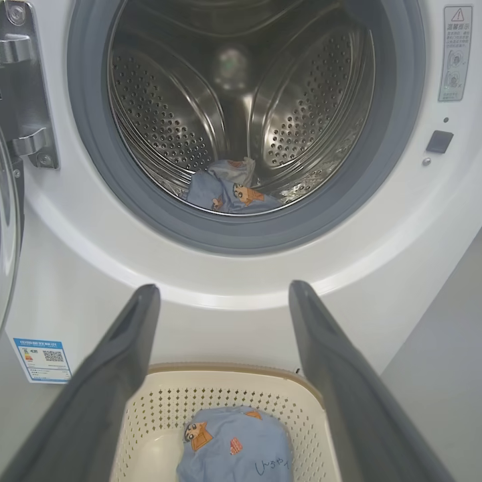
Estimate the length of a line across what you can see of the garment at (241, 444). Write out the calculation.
Actual size ≈ 14.5 cm
Endpoints: (184, 444), (288, 444)
Size in pixels = 288 − 184 = 104 px
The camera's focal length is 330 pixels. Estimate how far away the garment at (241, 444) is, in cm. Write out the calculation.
Depth = focal length × actual size / size in pixels = 330 × 14.5 / 104 = 46.0 cm
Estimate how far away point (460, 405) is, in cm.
58.9
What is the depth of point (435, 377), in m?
0.633
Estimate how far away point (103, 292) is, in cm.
39.4
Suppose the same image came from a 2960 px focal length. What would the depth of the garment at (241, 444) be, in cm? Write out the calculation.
Depth = focal length × actual size / size in pixels = 2960 × 14.5 / 104 = 412.7 cm
